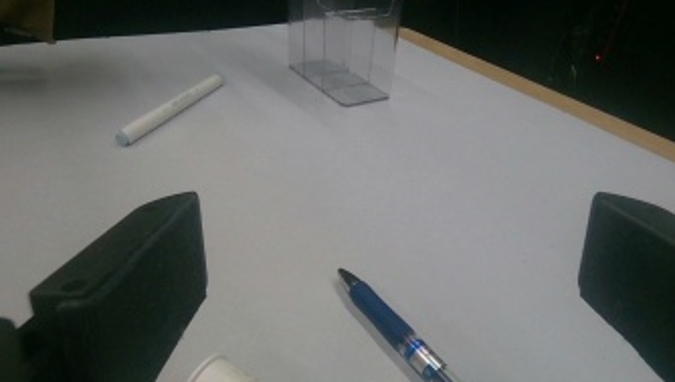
From the lens, the pen at pixel <417, 352> is about 0.20m away.
The spot at pixel <576, 168> sits 0.36m from the camera.
The spot at pixel <536, 126> sits deeper in the scene than the spot at pixel <3, 148>, by 0.09m.
The estimated depth of the spot at pixel <669, 269> from the camera is 0.07m.
The camera's distance to the spot at pixel <168, 47> comes out to 0.54m.
Measured in 3D, the distance from the pen at pixel <417, 352> to the spot at pixel <669, 269> is 0.14m.
Relative to the camera, the spot at pixel <162, 211> sits at a depth of 0.08m.
